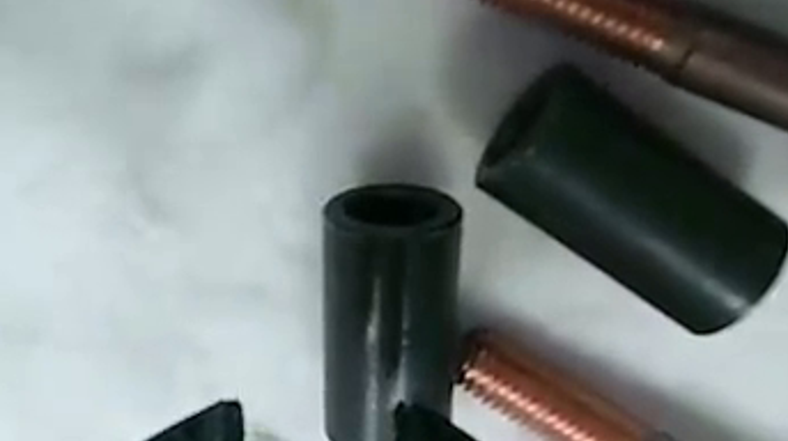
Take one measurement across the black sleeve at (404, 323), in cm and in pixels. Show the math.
Actual span ≈ 1.7 cm
Edge pixels: (322, 323), (456, 323)
Span in the image = 456 - 322 = 134 px
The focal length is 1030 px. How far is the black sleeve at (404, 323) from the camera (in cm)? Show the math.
Distance from the camera = focal length * actual span / span in the image = 1030 * 1.7 / 134 = 13.1 cm
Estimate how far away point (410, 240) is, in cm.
12.4
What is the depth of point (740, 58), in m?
0.12
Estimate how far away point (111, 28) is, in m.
0.13
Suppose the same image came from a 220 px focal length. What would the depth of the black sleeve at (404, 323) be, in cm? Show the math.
Distance from the camera = focal length * actual span / span in the image = 220 * 1.7 / 134 = 2.8 cm
